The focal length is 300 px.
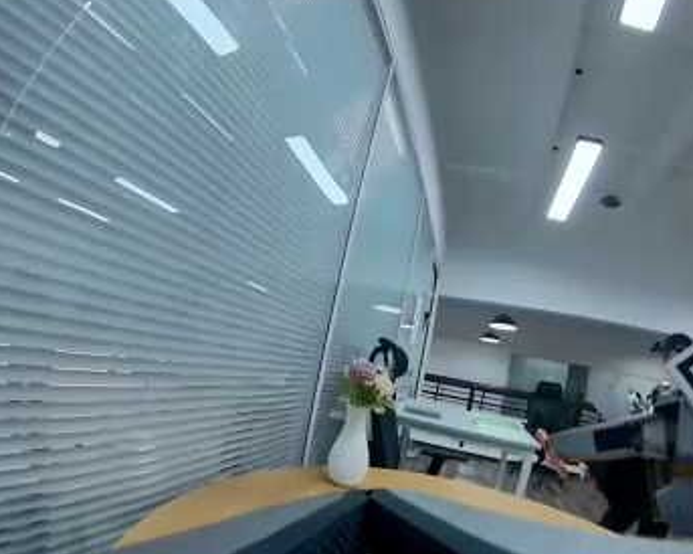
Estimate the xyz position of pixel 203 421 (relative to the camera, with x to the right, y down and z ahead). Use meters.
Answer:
(-0.296, 0.285, 0.540)

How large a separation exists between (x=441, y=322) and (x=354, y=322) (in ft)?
12.721

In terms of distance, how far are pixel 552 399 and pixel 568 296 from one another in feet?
4.937

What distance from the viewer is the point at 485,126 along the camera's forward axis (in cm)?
310.8

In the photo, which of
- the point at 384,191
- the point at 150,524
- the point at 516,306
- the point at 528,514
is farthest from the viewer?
the point at 516,306

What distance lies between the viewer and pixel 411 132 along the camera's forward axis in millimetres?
1856

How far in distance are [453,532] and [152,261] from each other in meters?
0.519

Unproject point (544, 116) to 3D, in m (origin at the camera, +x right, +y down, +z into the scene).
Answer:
(1.970, -1.704, 2.679)

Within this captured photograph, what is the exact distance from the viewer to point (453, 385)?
13.571 feet

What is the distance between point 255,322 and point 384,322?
3.644ft

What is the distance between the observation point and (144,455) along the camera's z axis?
1.341ft

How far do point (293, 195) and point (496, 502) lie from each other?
3.212 feet

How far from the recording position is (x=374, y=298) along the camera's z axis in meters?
1.496

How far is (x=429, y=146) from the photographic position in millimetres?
2446

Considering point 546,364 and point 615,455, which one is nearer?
point 615,455

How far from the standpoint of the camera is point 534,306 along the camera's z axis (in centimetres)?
379.1

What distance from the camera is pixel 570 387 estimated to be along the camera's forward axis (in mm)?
4066

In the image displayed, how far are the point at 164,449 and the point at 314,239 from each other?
669 millimetres

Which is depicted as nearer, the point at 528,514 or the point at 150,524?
the point at 150,524

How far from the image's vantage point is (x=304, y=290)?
88.3cm

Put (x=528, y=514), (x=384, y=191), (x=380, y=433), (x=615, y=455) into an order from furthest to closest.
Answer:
(x=384, y=191) → (x=380, y=433) → (x=528, y=514) → (x=615, y=455)

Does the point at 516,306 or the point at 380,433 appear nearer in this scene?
the point at 380,433

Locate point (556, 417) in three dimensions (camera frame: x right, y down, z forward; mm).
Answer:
(2551, 1612, 2959)
